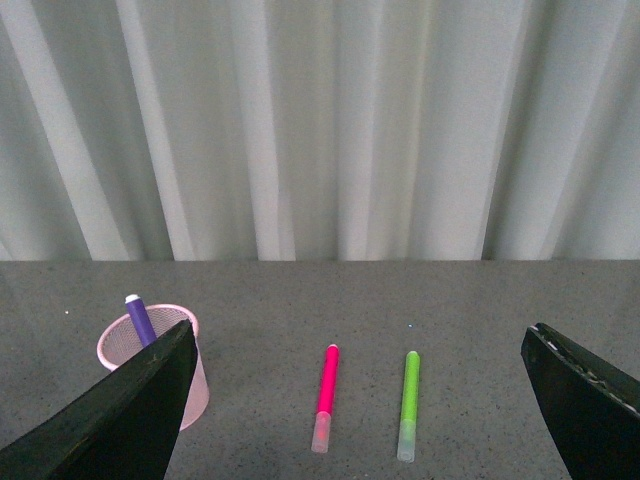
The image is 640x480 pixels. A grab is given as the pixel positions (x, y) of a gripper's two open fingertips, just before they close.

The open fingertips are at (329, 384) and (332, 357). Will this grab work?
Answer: No

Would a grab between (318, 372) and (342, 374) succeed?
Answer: Yes

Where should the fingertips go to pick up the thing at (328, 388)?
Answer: [[310, 393], [344, 396]]

